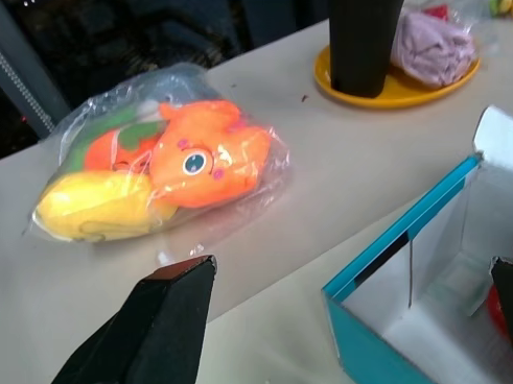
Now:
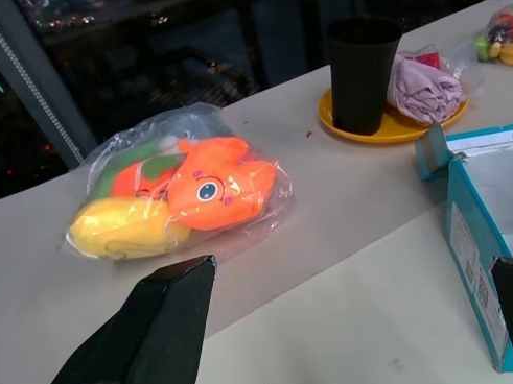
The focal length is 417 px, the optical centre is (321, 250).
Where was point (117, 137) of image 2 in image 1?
[91, 102]
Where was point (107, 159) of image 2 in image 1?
[80, 127]
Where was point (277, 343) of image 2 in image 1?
[279, 333]
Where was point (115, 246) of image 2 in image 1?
[91, 227]
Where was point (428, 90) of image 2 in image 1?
[438, 46]
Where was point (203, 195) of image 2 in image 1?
[189, 168]
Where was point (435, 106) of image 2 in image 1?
[445, 66]
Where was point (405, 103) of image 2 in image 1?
[412, 63]
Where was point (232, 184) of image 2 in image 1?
[222, 154]
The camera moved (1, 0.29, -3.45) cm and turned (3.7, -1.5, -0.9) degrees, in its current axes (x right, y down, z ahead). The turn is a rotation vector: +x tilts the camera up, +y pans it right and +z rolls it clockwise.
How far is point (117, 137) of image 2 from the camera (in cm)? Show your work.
Same point in image 1: (91, 102)
Lens distortion: small
Without the rotation = (91, 102) rotated by (-3.7, 1.5, 0.9) degrees = (112, 130)
Shift in y = 130 - 137 = -7 px, too small to triangulate
Depth ≈ 41.3 cm
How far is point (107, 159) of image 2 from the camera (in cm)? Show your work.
Same point in image 1: (80, 127)
Lens distortion: small
Without the rotation = (80, 127) rotated by (-3.7, 1.5, 0.9) degrees = (100, 154)
Shift in x = 100 - 107 = -7 px, too small to triangulate
Depth ≈ 40.7 cm
